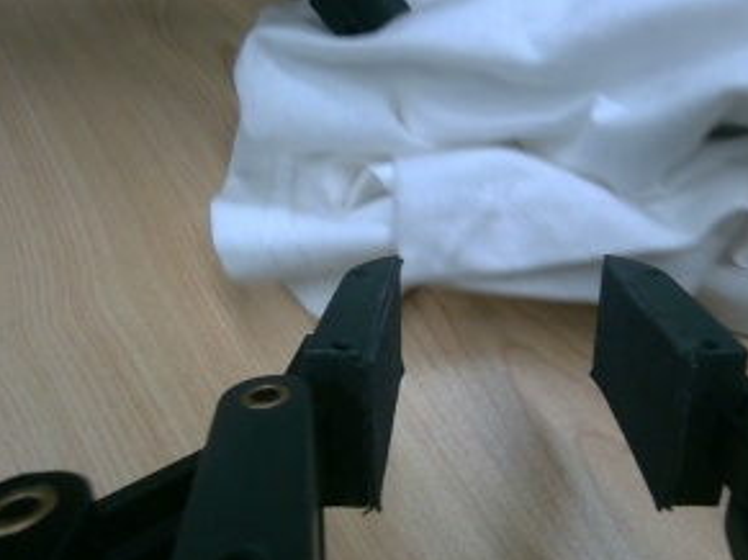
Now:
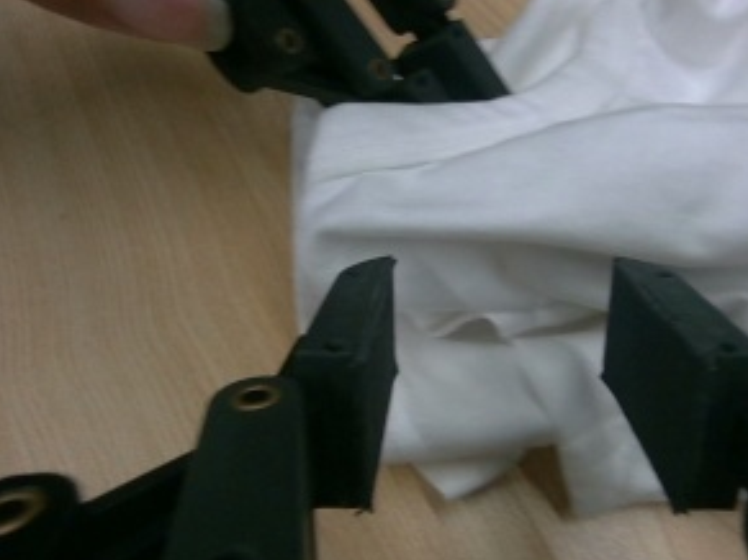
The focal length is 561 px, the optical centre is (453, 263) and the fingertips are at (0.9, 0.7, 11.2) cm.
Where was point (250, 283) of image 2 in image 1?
[173, 269]
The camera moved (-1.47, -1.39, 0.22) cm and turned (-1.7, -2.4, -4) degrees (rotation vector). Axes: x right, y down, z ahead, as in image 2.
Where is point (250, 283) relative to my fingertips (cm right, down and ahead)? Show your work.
In image 1: (173, 269)
Lens distortion: small
With the camera's turn undone = (173, 269) rotated by (1.7, 2.4, 4) degrees = (202, 234)
Parallax in y = 234 - 283 = -49 px
Pixels from centre = 234 - 263 = -29 px
Depth = (focal length * move down - pixels from centre * move ahead) / parallax = (561 * (-1.39) - (-29) * 0.22) / (-49) = (-779.79 - (-6.38)) / (-49) = -773.41 / (-49) = 15.8 cm
Right of the camera = (x - centre x) * depth / focal length = (250 - 453) * 15.8 / 561 = -5.7 cm
Down from the camera = (y - centre y) * depth / focal length = (283 - 263) * 15.8 / 561 = 0.6 cm
Offset = (right, down, depth) - fingertips = (-5.7, 0.6, 15.8) - (0.9, 0.7, 11.2) = (-6.6, -0.1, 4.6) cm
Between the fingers? no
